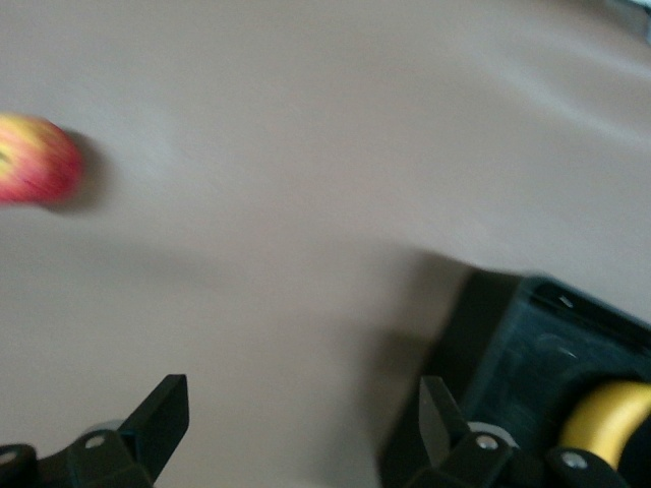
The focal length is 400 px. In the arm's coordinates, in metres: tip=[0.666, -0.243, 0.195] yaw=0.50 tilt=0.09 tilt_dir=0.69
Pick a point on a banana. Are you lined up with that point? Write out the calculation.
Banana: at (604, 419)
Where the gripper would land: (297, 302)
Error right in the picture ≈ 0.281 m
Error up in the picture ≈ -0.117 m
Picture right, in the arm's axes = (cos(yaw), sin(yaw)) = (cos(0.50), sin(0.50)) = (0.878, 0.479)
Picture up, in the arm's axes = (-sin(yaw), cos(yaw)) = (-0.479, 0.878)
Move = error right × picture right + error up × picture up = 0.281 × (0.878, 0.479) + (-0.117) × (-0.479, 0.878) = (0.303, 0.032) m
New position = tip + move = (0.666, -0.243) + (0.303, 0.032) = (0.969, -0.211) m
Distance to move = √(0.303² + 0.032²) = 0.305 m
Lined up (within 0.02 m)? 0.305 ≥ 0.02, so no
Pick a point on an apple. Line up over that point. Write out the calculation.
Apple: at (39, 157)
Where the gripper would land: (297, 302)
Error right in the picture ≈ -0.178 m
Error up in the picture ≈ 0.123 m
Picture right, in the arm's axes = (cos(yaw), sin(yaw)) = (cos(0.50), sin(0.50)) = (0.878, 0.479)
Picture up, in the arm's axes = (-sin(yaw), cos(yaw)) = (-0.479, 0.878)
Move = error right × picture right + error up × picture up = -0.178 × (0.878, 0.479) + 0.123 × (-0.479, 0.878) = (-0.215, 0.023) m
New position = tip + move = (0.666, -0.243) + (-0.215, 0.023) = (0.451, -0.220) m
Distance to move = √((-0.215)² + 0.023²) = 0.216 m
Lined up to begin with (within 0.02 m)? 0.216 ≥ 0.02, so no
